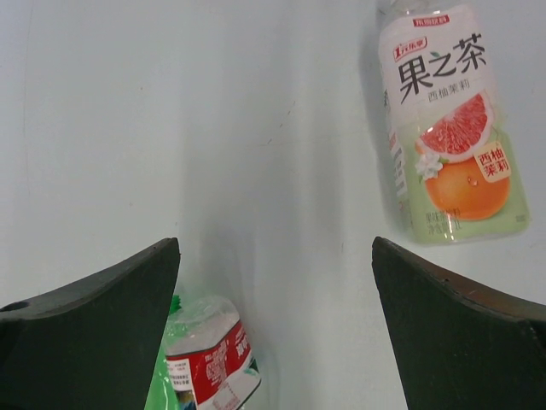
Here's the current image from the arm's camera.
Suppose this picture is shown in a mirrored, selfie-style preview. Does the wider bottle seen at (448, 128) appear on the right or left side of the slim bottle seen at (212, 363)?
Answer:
Left
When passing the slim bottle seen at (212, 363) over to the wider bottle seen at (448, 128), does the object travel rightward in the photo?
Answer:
Yes
